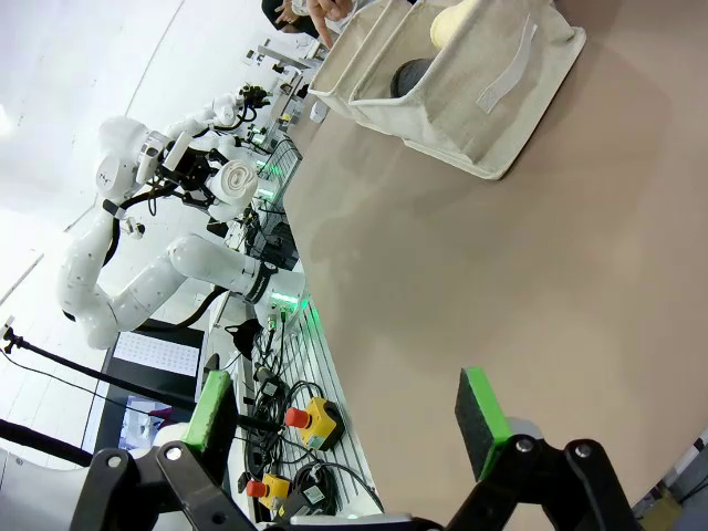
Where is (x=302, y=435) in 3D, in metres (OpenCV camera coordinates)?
(-0.102, 0.319, 0.746)

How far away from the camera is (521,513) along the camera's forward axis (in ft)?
0.77

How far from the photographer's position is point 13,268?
269.4cm

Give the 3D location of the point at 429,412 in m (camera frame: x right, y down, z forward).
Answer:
(0.072, 0.132, 0.363)

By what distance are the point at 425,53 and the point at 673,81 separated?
16.56 inches

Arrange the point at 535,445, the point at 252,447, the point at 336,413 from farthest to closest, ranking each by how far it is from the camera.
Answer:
the point at 252,447 > the point at 336,413 > the point at 535,445

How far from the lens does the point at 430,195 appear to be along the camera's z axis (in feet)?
1.67

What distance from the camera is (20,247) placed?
9.679 ft

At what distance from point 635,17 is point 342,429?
31.37 inches

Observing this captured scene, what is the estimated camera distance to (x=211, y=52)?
157.05 inches

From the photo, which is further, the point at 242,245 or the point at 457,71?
the point at 242,245

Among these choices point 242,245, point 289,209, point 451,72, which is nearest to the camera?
point 451,72

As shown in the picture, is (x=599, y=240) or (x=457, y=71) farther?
(x=457, y=71)

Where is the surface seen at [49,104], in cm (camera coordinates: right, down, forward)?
(-368.5, -204.3, 351.8)

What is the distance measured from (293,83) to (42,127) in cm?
327.3

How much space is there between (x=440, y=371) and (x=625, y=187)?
0.24 m

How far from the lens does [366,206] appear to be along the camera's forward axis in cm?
66.4

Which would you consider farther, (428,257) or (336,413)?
(336,413)

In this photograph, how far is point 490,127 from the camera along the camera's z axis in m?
0.38

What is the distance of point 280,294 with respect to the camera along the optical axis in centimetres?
111.0

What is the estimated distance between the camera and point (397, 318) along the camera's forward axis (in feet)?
1.54

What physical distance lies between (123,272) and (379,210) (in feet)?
12.41

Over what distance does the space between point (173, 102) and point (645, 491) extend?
507.1 cm
